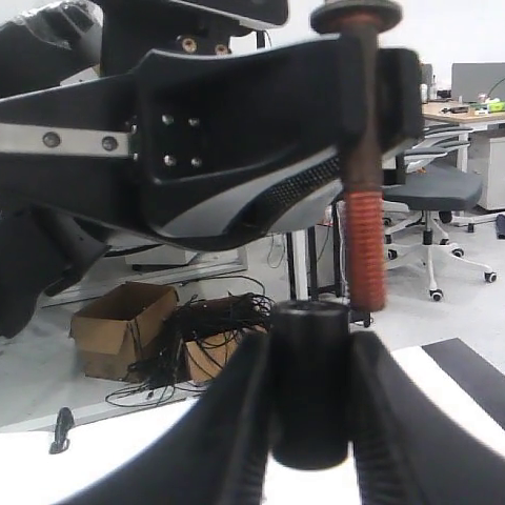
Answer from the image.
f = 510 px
Give me a length estimate for the black sleeve at pixel [308, 390].
(A) 15 cm
(B) 7 cm
(C) 3 cm
(D) 2 cm
Answer: C
How far into the scene is the black sleeve at pixel [308, 390], counting from the camera?
(A) 5 cm
(B) 11 cm
(C) 8 cm
Answer: B
Find the distance between the bolt at pixel [366, 221] and the camera.
(A) 48 cm
(B) 23 cm
(C) 104 cm
(D) 11 cm
Answer: D
